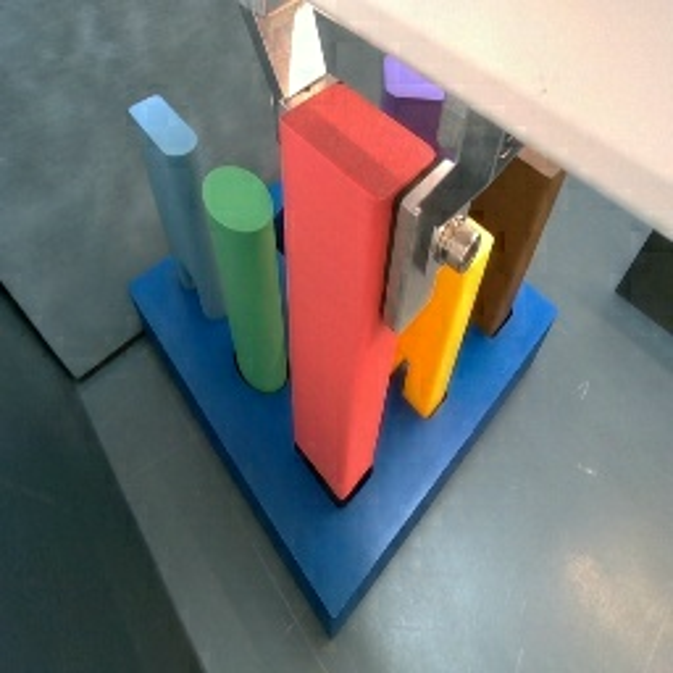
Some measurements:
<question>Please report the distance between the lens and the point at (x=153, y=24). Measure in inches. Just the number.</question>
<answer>13.3</answer>
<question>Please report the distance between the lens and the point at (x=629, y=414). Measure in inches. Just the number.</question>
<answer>12.6</answer>
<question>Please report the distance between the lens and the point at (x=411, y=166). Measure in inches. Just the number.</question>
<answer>4.5</answer>
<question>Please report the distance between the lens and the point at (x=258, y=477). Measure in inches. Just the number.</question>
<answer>9.4</answer>
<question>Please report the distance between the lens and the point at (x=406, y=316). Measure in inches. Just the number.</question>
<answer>5.3</answer>
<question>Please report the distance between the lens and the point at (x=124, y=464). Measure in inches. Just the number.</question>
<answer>11.6</answer>
